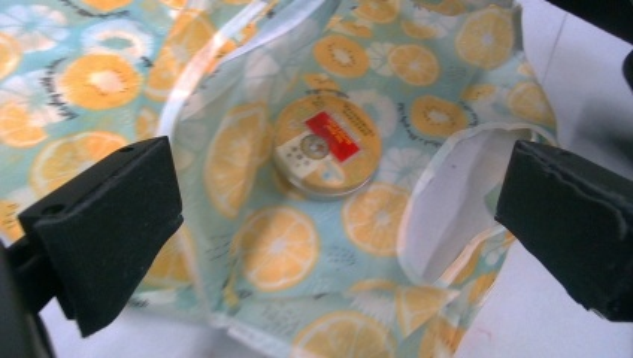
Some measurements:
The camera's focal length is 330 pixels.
In this image, the depth of the spot at pixel (217, 130) is roughly 13.0 centimetres.
The difference in camera distance, the spot at pixel (208, 319) minus the spot at pixel (575, 230), is 7.5 centimetres.
From the lens, the spot at pixel (405, 194) is about 22.2 centimetres away.
Between the spot at pixel (306, 336) and the spot at pixel (45, 46), the one lying at greater depth is the spot at pixel (45, 46).
Measured point to point, the spot at pixel (217, 130) and the spot at pixel (575, 230) are 11.6 centimetres apart.
